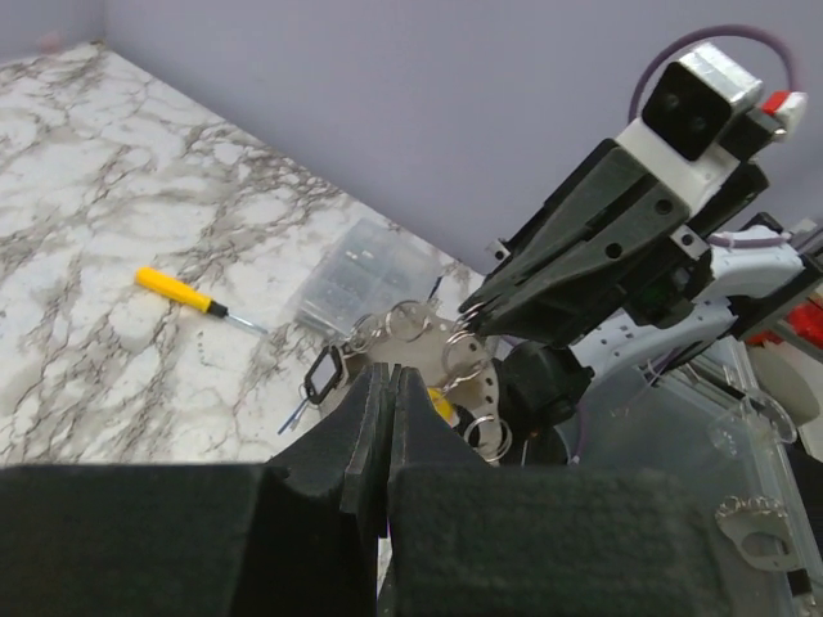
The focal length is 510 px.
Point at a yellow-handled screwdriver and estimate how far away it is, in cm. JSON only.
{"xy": [152, 279], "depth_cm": 52.6}
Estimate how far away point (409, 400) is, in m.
0.111
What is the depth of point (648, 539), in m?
0.031
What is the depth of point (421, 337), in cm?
24.3
